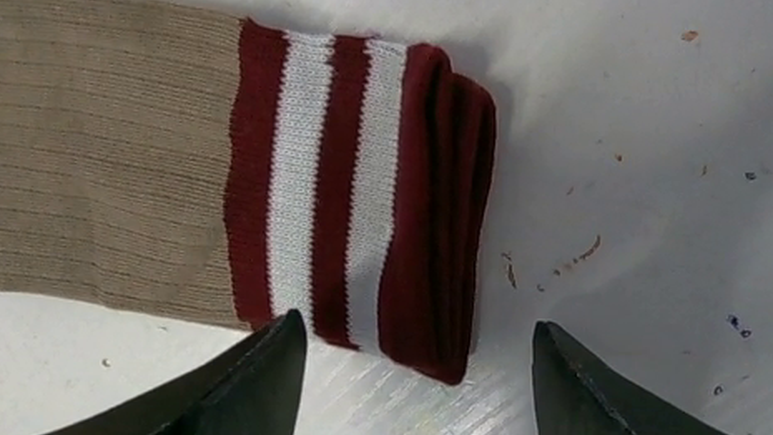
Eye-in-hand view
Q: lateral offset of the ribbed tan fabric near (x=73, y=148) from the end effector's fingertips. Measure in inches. 3.7 in left, roughly.
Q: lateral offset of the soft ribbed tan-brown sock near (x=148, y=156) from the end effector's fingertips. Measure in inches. 2.8 in left, roughly.
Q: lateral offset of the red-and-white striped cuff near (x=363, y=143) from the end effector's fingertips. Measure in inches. 0.5 in left, roughly.
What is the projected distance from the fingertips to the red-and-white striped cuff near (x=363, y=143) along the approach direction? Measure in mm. The red-and-white striped cuff near (x=363, y=143): 31 mm.
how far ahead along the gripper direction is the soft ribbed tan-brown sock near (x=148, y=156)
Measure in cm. Something like 4.3 cm.
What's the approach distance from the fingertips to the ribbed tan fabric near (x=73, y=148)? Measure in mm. 49 mm along the approach axis.
